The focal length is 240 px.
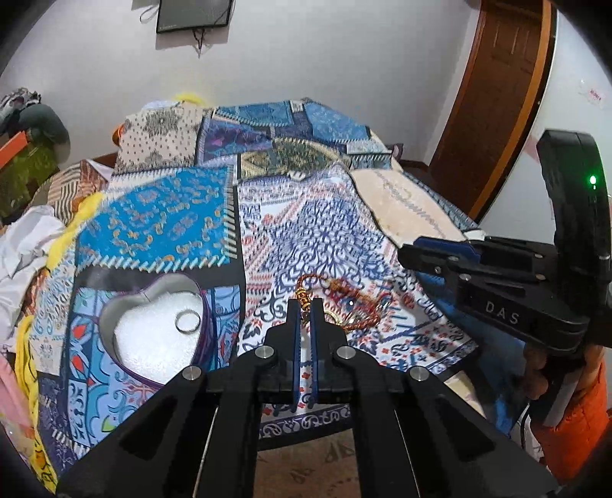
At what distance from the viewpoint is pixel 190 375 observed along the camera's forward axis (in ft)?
0.204

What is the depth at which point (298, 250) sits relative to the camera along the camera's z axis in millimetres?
205

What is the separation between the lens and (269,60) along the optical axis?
1.045 m

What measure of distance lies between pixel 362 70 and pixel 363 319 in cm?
167.8

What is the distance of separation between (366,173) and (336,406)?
37.1 centimetres

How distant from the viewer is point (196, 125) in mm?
499

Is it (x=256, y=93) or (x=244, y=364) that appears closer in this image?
(x=244, y=364)

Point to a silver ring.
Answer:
(187, 321)

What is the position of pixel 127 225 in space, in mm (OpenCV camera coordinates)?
(-219, -26, 227)

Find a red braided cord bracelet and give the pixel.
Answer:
(356, 307)

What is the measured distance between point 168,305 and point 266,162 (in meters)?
0.336

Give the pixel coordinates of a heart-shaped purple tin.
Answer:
(126,307)

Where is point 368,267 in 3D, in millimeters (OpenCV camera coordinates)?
(56, 18, 207)

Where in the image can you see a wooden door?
[497, 96]

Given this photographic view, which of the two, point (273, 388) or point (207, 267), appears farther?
point (207, 267)

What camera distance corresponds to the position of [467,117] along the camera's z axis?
1.394 metres

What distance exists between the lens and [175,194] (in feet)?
0.983

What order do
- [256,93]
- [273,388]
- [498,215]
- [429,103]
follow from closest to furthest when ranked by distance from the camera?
[273,388] → [498,215] → [256,93] → [429,103]

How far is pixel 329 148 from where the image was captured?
1.721ft

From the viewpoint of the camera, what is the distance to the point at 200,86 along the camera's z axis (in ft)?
3.353

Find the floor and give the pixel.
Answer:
(306,467)

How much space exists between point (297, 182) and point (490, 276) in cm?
28.1
